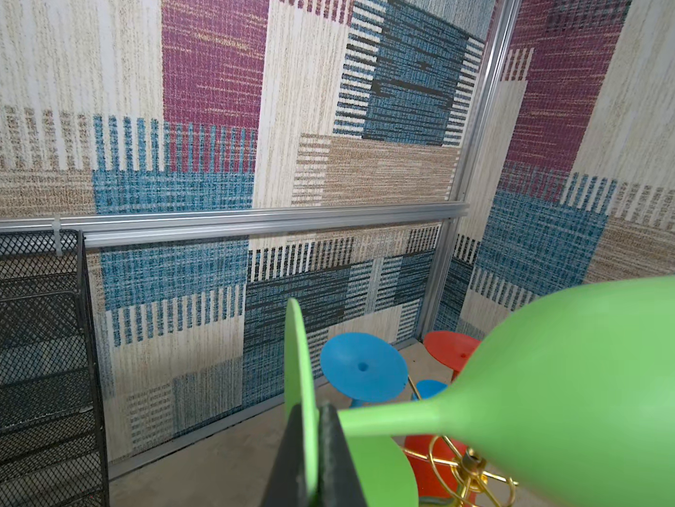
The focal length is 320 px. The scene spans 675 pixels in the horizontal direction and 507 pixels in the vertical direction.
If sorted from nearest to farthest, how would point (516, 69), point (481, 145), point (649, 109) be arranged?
point (649, 109)
point (516, 69)
point (481, 145)

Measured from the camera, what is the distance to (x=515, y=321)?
0.130 m

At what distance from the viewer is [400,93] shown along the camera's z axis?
0.616 metres

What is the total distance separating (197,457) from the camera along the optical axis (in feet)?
1.760

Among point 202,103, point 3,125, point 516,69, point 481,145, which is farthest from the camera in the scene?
point 481,145

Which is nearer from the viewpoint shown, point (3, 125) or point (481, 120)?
point (3, 125)

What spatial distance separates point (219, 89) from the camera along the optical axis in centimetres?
41.5

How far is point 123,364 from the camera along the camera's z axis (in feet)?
1.583

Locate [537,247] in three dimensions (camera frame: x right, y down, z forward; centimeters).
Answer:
(43.5, -1.6, 73.9)

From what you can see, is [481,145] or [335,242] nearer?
[335,242]

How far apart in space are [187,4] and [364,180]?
39.7cm

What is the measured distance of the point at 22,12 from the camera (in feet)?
0.915

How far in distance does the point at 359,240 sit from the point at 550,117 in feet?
1.498

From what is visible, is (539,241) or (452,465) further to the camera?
(539,241)

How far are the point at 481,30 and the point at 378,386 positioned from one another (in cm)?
75.2

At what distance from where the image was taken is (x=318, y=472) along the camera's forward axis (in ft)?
0.244

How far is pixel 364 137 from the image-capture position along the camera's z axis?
23.82 inches

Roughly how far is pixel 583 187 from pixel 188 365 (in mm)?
807

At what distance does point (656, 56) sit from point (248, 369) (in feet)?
2.883

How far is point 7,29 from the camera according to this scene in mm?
277

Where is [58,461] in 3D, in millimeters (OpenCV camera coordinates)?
(-375, 261, 415)

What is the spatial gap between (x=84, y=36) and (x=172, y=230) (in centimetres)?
21.5

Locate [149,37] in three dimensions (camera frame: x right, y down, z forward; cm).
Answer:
(-21.7, -23.4, 34.6)
